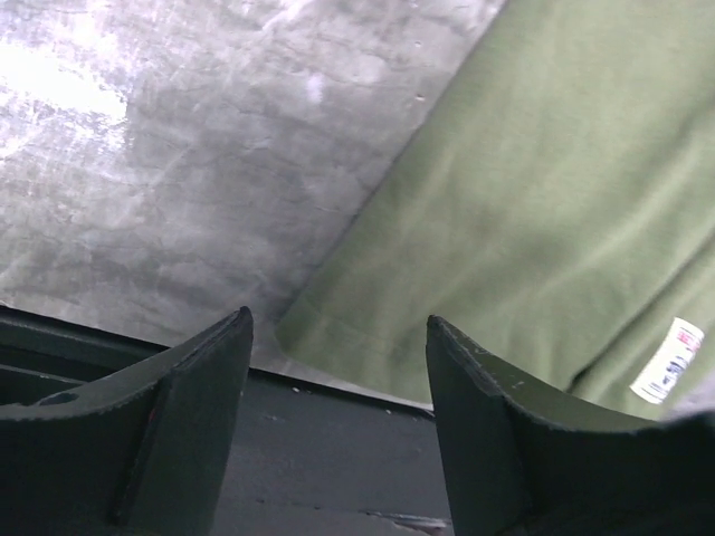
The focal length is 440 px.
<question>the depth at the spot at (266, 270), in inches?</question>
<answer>6.1</answer>
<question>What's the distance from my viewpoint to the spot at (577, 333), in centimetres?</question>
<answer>21.1</answer>
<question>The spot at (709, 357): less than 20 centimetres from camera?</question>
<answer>no</answer>
